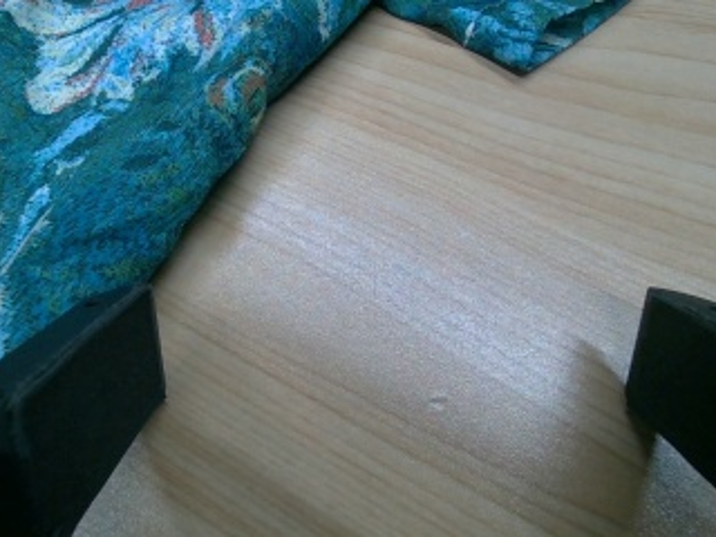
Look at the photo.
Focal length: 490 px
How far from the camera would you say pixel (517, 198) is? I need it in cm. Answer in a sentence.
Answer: The estimated depth of pixel (517, 198) from the camera is 11.8 centimeters.
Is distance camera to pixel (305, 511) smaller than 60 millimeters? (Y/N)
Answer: N
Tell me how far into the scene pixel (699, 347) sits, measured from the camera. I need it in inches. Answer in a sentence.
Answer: The estimated depth of pixel (699, 347) from the camera is 2.8 inches.
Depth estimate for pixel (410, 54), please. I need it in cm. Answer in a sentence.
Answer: From where the picture was taken, pixel (410, 54) is about 14.1 centimeters away.
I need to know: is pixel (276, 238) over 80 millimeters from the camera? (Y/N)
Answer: Y
